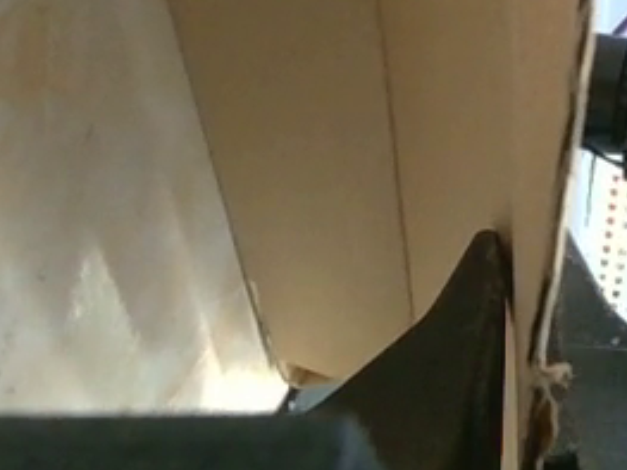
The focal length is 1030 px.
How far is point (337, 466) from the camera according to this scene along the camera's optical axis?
3.5cm

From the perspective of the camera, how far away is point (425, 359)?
0.317 ft

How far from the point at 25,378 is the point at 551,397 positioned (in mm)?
152

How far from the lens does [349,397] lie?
9.0 cm

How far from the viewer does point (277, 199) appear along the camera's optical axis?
0.27 metres

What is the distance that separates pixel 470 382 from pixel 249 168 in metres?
0.18

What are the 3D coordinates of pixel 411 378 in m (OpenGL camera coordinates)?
(0.009, -0.012, -0.092)

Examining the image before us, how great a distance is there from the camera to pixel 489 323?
107mm

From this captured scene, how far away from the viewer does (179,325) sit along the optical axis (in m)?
0.28

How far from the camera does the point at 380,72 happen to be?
0.22 meters

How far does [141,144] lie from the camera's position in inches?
9.40

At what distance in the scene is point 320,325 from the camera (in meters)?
0.30

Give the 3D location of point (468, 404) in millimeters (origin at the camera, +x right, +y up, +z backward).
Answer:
(13, -14, -87)

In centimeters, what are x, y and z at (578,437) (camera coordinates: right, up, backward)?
(2.0, -1.5, -7.7)
